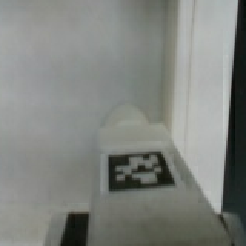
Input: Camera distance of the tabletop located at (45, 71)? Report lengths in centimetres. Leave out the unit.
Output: 13.6
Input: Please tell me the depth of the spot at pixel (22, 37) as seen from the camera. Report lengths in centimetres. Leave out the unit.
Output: 13.3
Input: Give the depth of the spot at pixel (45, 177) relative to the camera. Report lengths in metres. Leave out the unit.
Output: 0.145
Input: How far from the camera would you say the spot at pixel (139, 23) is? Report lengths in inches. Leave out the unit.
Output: 5.3
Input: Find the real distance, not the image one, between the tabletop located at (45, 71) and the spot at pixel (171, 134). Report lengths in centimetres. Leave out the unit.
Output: 7.2
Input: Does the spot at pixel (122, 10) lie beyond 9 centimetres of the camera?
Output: yes
